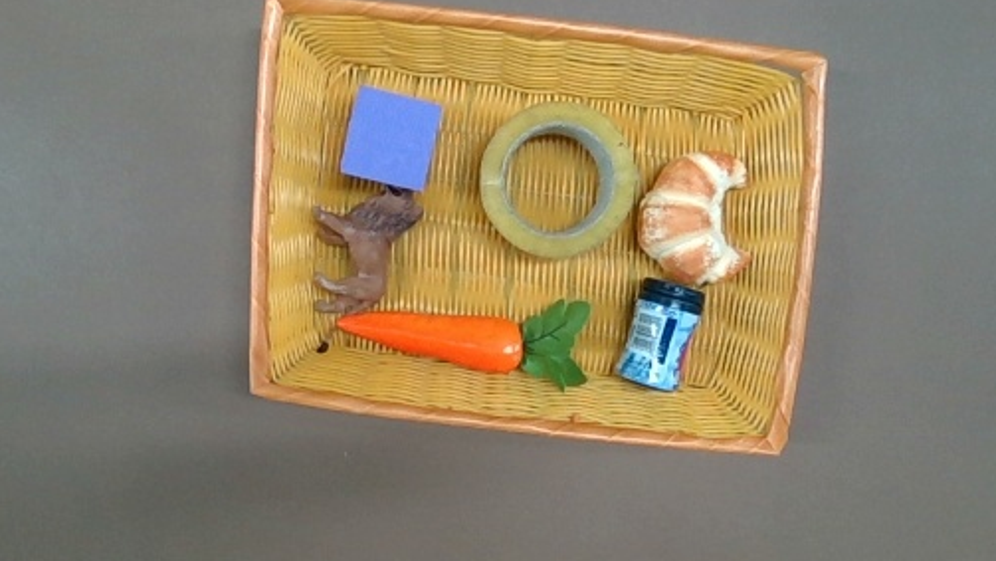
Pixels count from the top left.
Width of the purple cube greater than 30mm? Reply YES or NO.
YES
I'm wondering whether the tape is less wide than 65mm. Reply YES or NO.
NO
need width of the yellow tray
[mm] No need to be exact. Tell me briefly.
393mm, roughly.
Could you estimate how far the purple cube is from the camera (mm)? No need to be exact. Answer in a sentence.
The purple cube sits about 527mm away.
For this image, determine the depth of the croissant. [mm] No need to be exact. Tell me briefly.
555mm or so.
